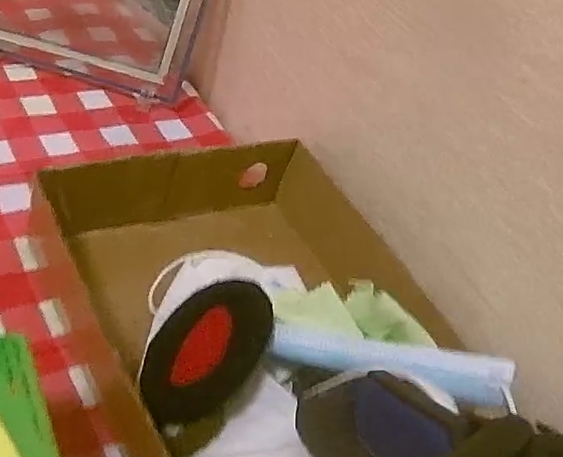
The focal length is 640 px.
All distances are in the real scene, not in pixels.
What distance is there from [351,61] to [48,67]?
0.921 feet

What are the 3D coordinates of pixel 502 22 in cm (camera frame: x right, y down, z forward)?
(13.6, -11.9, 35.1)

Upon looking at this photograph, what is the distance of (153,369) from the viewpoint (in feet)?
1.081

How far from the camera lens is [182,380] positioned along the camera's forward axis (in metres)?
0.320

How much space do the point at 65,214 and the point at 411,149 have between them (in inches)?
9.28

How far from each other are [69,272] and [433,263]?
9.31 inches

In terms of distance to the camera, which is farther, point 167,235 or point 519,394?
point 167,235

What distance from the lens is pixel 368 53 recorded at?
0.443 meters

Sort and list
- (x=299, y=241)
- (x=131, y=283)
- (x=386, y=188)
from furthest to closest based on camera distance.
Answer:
(x=299, y=241) → (x=386, y=188) → (x=131, y=283)

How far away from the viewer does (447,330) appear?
397mm

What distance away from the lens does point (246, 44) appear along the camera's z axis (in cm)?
55.4

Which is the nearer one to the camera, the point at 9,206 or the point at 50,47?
the point at 9,206

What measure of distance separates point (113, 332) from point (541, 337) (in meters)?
0.261

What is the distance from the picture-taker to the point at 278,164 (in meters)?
0.491

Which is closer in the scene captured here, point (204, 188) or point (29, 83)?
point (204, 188)

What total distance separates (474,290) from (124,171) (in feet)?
0.787

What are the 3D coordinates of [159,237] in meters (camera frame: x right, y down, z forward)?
(-0.086, 0.006, 0.447)

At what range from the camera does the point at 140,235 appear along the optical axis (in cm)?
43.9

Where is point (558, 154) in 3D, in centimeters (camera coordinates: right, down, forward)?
(15.9, -4.0, 33.7)

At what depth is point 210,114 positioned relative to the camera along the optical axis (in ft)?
1.914

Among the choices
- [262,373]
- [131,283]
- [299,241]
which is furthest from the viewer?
[299,241]

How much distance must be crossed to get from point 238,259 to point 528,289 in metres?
0.183

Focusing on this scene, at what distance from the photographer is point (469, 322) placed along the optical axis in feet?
1.320
